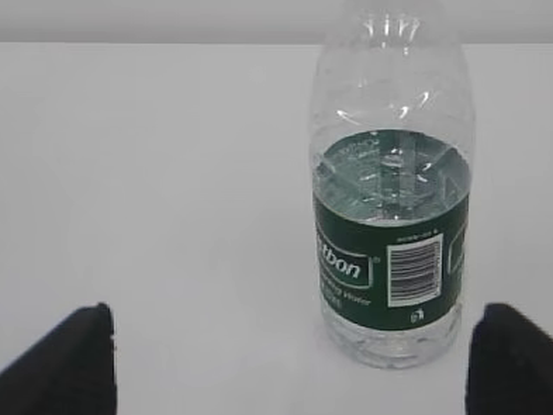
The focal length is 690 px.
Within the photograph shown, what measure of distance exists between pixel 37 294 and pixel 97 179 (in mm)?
97

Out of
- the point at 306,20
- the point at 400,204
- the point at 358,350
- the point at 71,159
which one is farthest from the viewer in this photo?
the point at 306,20

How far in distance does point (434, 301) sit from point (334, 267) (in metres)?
0.040

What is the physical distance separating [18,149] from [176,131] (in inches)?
4.10

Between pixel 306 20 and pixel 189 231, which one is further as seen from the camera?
pixel 306 20

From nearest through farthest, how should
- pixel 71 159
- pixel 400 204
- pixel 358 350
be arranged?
pixel 400 204 → pixel 358 350 → pixel 71 159

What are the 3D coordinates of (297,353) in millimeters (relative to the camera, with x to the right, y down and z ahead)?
(9, 63, 299)

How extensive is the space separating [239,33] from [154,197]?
0.736 feet

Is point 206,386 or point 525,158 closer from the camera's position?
point 206,386

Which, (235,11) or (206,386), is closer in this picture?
(206,386)

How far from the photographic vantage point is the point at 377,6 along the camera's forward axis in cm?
20.8

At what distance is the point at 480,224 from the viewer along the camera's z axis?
13.91 inches

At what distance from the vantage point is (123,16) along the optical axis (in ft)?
1.924

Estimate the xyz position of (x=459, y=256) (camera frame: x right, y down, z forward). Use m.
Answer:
(0.069, 0.018, 0.258)

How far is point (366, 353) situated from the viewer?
0.926 feet

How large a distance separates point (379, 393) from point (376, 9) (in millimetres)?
152

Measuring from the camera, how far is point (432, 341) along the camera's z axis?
0.278 metres

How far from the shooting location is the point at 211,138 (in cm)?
44.9

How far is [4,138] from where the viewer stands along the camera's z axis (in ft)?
1.557

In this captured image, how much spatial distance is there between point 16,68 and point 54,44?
0.046m

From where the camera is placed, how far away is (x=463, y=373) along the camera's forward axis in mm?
282

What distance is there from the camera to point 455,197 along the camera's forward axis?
0.239 m

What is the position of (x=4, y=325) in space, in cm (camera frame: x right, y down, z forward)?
(-12.8, 5.6, 33.3)
